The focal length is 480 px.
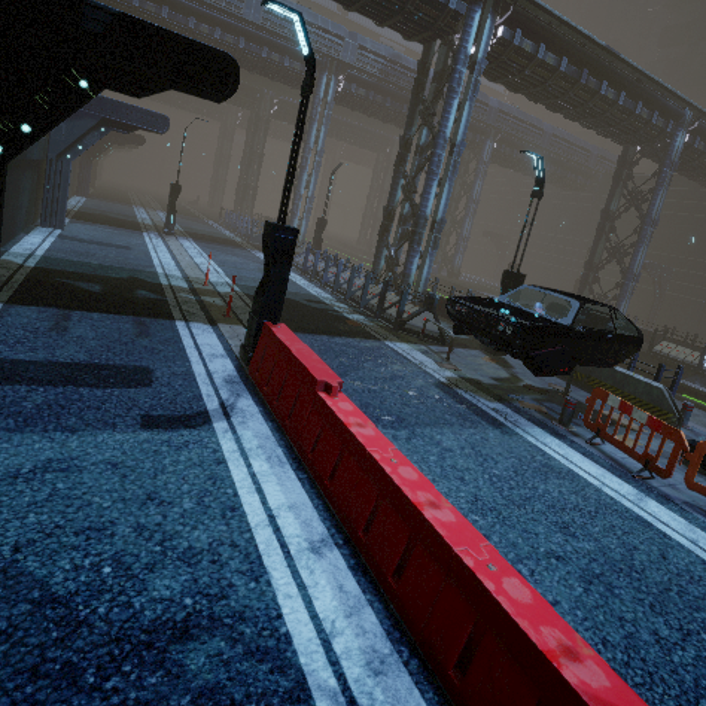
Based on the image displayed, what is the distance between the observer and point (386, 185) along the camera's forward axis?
4895cm

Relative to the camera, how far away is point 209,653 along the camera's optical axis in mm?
3297

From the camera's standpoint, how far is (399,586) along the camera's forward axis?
3879mm

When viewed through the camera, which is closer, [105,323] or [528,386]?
[105,323]

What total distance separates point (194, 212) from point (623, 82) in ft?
119

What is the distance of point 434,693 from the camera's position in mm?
3346

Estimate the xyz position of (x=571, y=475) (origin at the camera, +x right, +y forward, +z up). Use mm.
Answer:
(3244, 6998, -1802)

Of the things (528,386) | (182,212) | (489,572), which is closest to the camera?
(489,572)

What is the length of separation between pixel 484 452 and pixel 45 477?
540 cm

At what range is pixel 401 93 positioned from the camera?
3076 cm

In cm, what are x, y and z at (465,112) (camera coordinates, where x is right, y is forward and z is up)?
(427, 1713, 912)

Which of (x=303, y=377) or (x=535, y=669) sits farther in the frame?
(x=303, y=377)

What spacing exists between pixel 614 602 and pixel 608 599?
0.05 m

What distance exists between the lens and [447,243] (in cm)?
3960

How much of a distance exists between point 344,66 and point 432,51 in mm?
12877

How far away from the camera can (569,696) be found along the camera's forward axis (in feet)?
8.50

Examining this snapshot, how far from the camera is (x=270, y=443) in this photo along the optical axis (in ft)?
20.1

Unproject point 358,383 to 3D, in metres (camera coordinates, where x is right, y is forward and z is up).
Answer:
(0.12, 8.86, -0.54)

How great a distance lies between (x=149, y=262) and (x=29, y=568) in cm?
1341

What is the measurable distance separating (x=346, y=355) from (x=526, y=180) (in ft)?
150

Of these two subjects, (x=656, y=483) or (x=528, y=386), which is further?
(x=528, y=386)

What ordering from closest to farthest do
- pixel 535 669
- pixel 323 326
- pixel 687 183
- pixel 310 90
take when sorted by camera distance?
1. pixel 535 669
2. pixel 310 90
3. pixel 323 326
4. pixel 687 183

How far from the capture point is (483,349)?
45.6 ft
